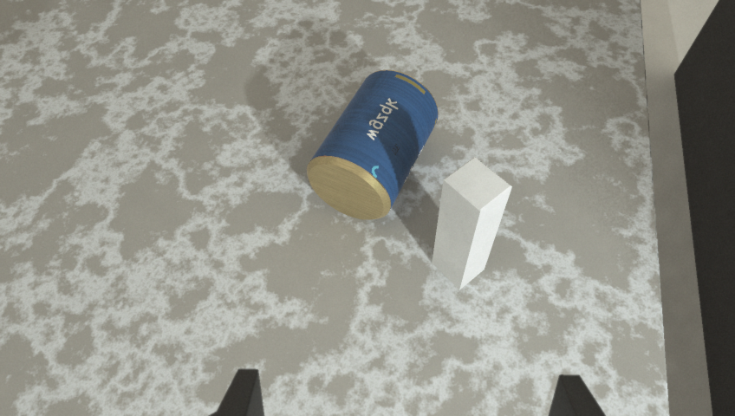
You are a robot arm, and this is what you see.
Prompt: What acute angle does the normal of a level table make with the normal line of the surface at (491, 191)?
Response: 0 degrees

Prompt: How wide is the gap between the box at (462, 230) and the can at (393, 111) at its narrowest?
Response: 4 centimetres

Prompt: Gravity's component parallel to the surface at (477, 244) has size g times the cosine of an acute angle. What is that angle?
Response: 0 degrees

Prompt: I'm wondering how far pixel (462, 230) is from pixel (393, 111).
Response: 12 centimetres

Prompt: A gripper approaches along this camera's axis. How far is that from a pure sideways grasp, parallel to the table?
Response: 57 degrees

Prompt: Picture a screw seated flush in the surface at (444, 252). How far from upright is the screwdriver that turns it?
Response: 90 degrees

